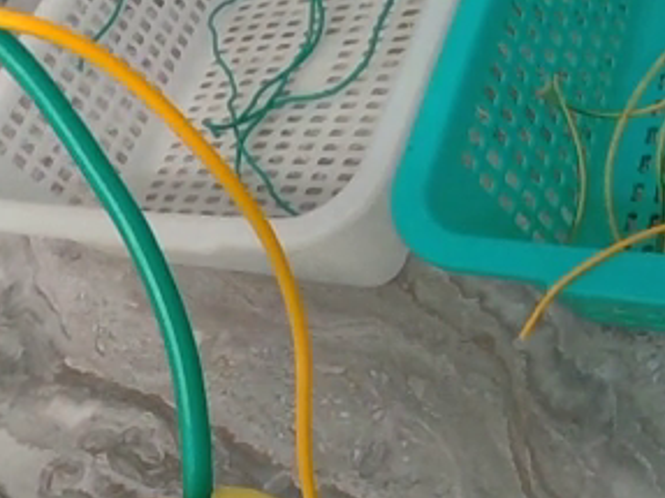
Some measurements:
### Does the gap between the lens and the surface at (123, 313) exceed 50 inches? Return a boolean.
False

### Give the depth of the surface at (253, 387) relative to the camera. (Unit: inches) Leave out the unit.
17.1

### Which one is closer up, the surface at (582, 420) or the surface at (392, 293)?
surface at (582, 420)

